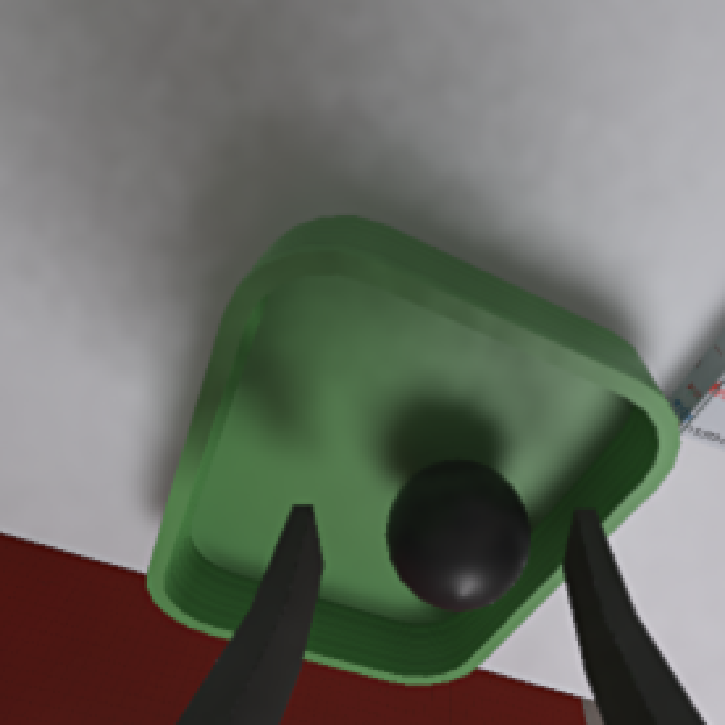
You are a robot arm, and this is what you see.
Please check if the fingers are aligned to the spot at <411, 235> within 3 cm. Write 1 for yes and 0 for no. 0
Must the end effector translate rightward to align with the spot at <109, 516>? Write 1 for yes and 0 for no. 0
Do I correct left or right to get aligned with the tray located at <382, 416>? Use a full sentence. With respect to the fingers, the tray located at <382, 416> is located on the left.
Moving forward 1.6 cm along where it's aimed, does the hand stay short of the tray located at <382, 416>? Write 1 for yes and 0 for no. 1
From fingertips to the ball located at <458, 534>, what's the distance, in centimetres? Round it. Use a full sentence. The ball located at <458, 534> lies roughly 1 cm from the fingertips.
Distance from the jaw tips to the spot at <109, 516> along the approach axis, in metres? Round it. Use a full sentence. Moving straight along its axis, the tool tip reaches the level of the spot at <109, 516> after 0.03 m.
